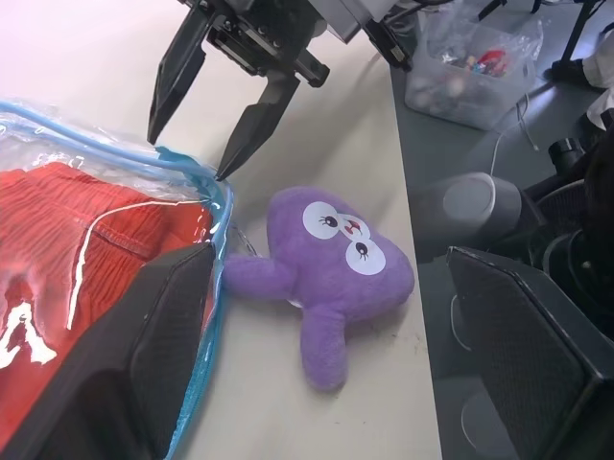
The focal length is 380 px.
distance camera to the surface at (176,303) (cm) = 7.2
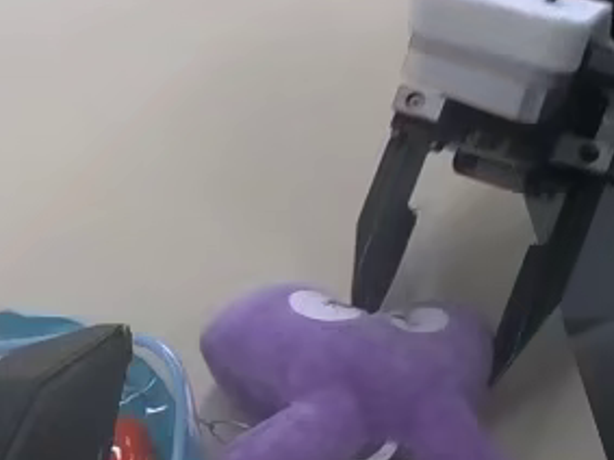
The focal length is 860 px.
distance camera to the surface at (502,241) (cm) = 31.9
